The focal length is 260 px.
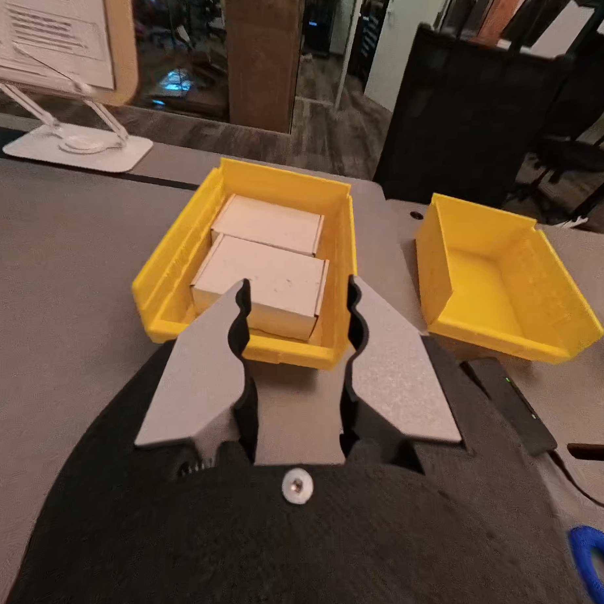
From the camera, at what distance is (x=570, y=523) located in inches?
11.72

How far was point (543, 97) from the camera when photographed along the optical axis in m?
0.72

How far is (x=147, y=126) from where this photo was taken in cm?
224.8

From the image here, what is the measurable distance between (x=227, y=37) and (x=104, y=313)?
2753mm

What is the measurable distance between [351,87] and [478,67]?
4.54 meters

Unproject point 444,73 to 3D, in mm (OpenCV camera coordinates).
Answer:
(357, -574, 668)

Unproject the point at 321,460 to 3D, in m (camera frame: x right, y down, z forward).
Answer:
(0.020, 0.161, 0.267)

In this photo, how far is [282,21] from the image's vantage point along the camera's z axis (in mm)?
1995

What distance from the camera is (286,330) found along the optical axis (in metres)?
0.34

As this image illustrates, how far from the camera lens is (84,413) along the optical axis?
0.26m

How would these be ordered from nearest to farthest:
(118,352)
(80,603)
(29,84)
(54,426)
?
(80,603) → (54,426) → (118,352) → (29,84)

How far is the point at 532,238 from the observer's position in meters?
0.52

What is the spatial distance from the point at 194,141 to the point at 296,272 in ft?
8.02

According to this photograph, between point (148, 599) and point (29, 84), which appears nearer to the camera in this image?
point (148, 599)

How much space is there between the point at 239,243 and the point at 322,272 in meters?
0.12

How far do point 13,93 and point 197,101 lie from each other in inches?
99.61

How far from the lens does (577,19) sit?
158.0 centimetres

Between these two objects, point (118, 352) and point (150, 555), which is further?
point (118, 352)

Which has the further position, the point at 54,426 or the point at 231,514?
the point at 54,426

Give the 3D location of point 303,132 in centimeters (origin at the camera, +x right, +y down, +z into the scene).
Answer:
(1.3, -173.6, 271.8)

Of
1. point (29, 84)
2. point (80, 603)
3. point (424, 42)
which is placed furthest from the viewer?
point (424, 42)

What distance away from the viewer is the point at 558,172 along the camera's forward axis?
1988mm

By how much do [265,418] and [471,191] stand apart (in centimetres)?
93.2
